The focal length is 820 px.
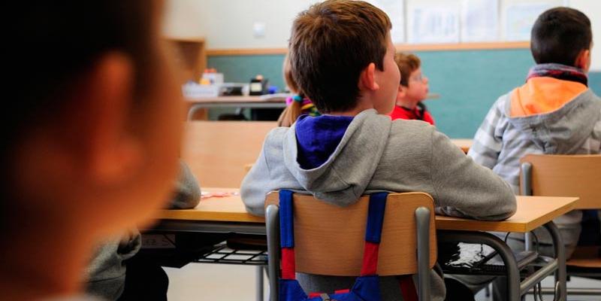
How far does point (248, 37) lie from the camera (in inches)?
284

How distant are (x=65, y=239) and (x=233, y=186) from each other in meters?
3.76

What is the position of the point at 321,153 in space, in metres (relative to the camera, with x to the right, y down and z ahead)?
(0.04, 0.01, 1.74)

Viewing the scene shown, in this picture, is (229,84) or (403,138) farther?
(229,84)

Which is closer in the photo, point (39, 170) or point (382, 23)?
point (39, 170)

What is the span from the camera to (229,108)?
7.36m

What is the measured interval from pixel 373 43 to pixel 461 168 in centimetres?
38

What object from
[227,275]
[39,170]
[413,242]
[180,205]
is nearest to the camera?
[39,170]

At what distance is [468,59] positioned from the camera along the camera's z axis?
21.8ft

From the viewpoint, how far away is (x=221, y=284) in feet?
13.1

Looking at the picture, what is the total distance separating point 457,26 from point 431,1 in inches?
11.7

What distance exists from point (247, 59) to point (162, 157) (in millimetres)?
6935

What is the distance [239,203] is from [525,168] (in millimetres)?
893

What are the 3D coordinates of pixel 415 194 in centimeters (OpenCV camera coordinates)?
(23, 9, 162)

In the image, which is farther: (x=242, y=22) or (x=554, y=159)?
(x=242, y=22)

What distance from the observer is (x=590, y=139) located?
270 centimetres

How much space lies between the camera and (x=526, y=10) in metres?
6.48

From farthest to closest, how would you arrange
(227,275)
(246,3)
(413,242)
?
(246,3)
(227,275)
(413,242)

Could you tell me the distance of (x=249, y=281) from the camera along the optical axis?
159 inches

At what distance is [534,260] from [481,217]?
521 millimetres

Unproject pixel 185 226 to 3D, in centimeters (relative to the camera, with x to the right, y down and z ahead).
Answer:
(-29, 20, 210)

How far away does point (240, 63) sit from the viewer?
7262mm

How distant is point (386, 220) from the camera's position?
5.43 ft
